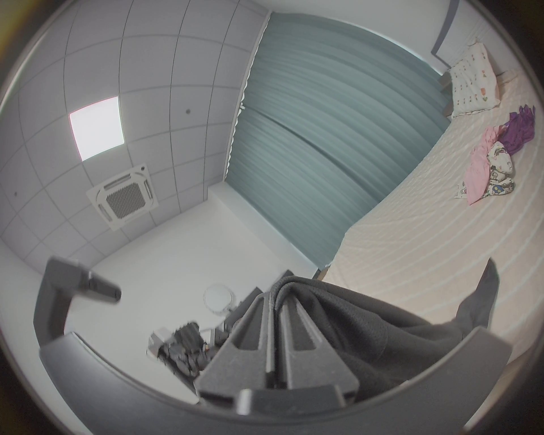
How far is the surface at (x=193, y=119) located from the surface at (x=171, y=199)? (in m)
approx. 1.53 meters

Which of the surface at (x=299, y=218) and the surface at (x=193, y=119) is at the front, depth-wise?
the surface at (x=193, y=119)

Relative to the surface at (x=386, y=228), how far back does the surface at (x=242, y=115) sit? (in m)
approx. 1.37 meters

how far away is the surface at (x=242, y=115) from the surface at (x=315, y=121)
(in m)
approx. 1.33 meters

